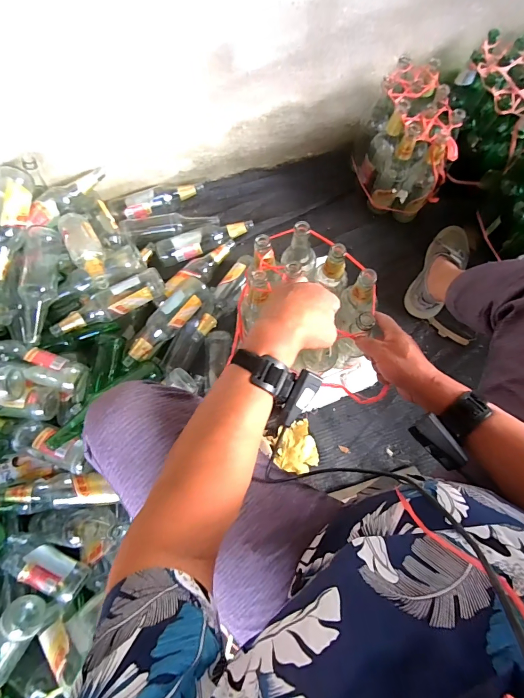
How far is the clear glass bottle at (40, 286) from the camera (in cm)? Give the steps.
Opposite edges: (47, 227), (30, 346)
Real span ≈ 27.2 cm
Span in the image = √((47 − 30)² + (346 − 227)²) = 120 px
Focal length ≈ 360 px
Distance from the camera = focal length × real span / span in the image = 360 × 27.2 / 120 = 81.6 cm
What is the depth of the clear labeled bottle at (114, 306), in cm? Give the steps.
Opposite edges: (49, 331), (162, 279)
Real span ≈ 29.8 cm
Span in the image = √((162 − 49)² + (331 − 279)²) = 124 px
Distance from the camera = focal length × real span / span in the image = 360 × 29.8 / 124 = 86.5 cm
